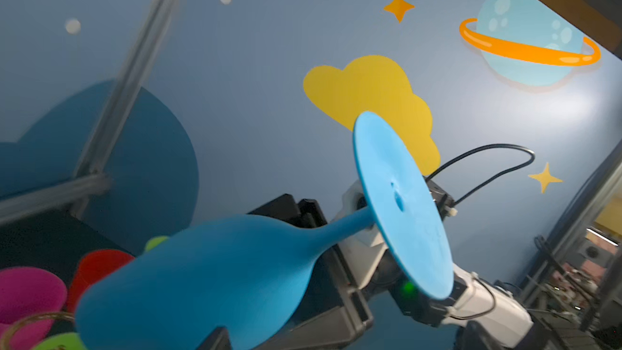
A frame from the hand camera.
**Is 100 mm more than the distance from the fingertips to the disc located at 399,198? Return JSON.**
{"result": true}

